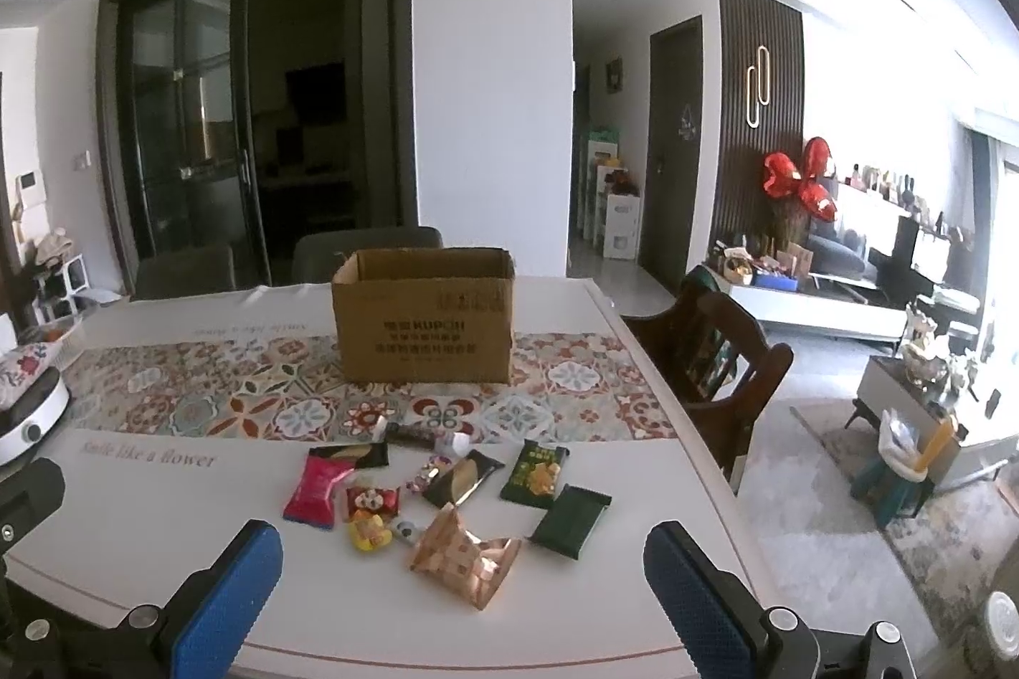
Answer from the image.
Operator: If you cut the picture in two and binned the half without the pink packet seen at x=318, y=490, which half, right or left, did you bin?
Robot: Right
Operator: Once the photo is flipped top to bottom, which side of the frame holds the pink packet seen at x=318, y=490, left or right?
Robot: Left
